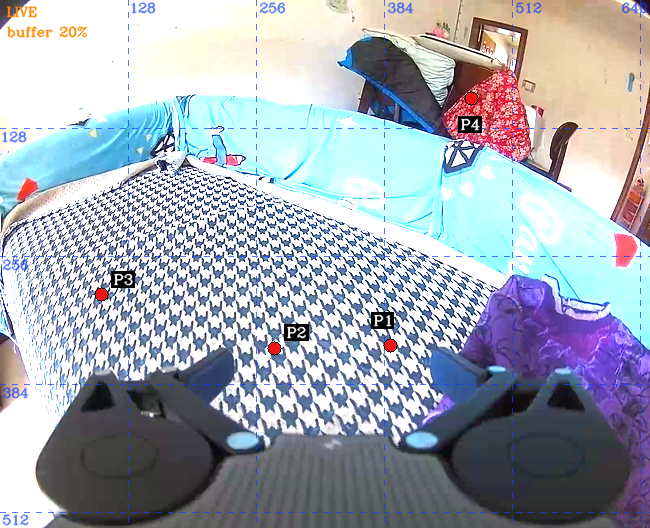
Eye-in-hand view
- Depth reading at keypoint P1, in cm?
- 31.8 cm.
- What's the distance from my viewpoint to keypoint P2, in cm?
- 30.1 cm.
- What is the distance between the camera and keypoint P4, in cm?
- 108.7 cm.
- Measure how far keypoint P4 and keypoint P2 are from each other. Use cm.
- 137.7 cm.
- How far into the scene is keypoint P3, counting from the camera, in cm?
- 30.6 cm.
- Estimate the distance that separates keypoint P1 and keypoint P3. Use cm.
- 36.4 cm.
